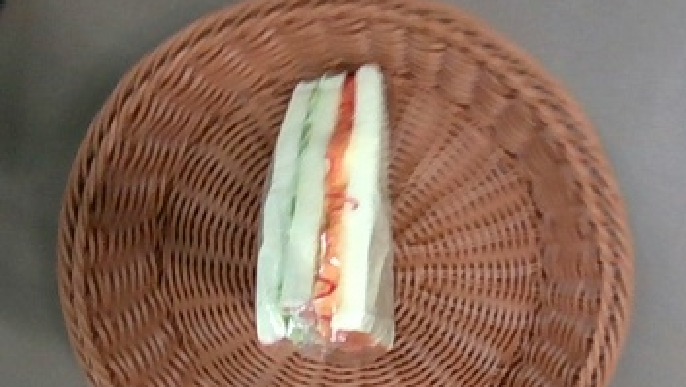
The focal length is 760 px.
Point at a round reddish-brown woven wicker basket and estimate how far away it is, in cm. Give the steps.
Position in the image: (171, 382)
Edges: (61, 230), (630, 301)
Span in the image = √((630 - 61)² + (301 - 230)²) = 573 px
Actual span ≈ 29.1 cm
Distance = focal length × actual span / span in the image = 760 × 29.1 / 573 = 38.6 cm
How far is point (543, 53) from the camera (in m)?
0.406
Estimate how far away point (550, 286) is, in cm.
41.7
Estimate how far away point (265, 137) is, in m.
0.407
